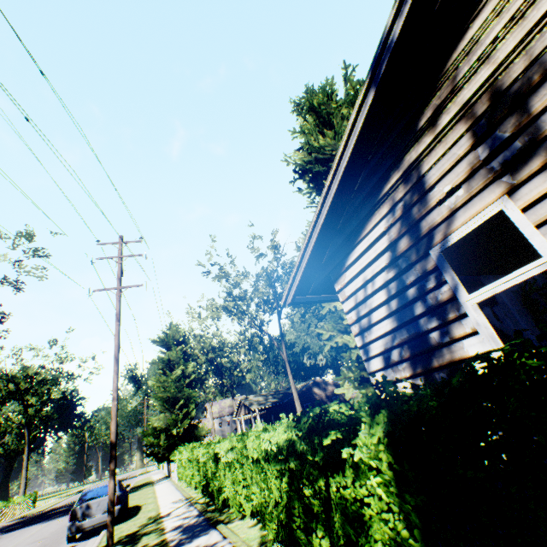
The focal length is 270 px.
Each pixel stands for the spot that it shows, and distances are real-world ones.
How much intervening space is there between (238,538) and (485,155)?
8.45 meters

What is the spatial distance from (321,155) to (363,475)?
13998 mm

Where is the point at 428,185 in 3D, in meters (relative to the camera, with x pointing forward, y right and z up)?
(3.75, 2.13, 1.21)

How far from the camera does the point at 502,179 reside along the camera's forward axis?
117 inches

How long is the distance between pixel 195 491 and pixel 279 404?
28518mm

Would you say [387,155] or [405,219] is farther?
[387,155]

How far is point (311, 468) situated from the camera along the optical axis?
373 cm

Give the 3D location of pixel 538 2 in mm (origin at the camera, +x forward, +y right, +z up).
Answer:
(2688, 2599, 2667)

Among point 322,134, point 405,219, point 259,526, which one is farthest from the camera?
point 322,134

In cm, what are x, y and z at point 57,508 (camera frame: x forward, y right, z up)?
(2644, -2086, -2276)

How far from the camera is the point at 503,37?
9.66 feet

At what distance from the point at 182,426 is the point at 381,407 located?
3105cm

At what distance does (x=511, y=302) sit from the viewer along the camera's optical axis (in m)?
7.39

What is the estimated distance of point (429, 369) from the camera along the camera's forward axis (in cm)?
378

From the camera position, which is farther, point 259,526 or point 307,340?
point 307,340

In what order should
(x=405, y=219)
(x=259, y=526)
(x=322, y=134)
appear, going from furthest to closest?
(x=322, y=134) → (x=259, y=526) → (x=405, y=219)

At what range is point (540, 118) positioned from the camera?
2.68 meters

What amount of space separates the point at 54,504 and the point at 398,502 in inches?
1930

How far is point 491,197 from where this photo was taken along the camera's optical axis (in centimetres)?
307

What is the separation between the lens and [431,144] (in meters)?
3.71

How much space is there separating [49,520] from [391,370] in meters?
27.9

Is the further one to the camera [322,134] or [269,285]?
[269,285]

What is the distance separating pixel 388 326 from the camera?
14.5 ft
